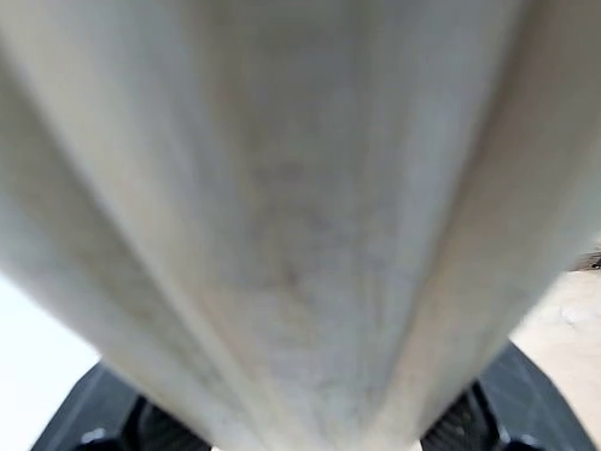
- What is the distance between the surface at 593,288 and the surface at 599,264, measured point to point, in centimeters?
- Approximately 1.9 cm.
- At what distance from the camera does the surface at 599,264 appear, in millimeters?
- Approximately 191 mm.
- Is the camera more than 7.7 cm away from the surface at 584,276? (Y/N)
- Y.
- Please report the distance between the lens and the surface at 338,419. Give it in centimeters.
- Approximately 6.2 cm.
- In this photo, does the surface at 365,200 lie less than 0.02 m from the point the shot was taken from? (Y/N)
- N.
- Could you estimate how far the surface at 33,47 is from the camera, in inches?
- Approximately 1.5 in.
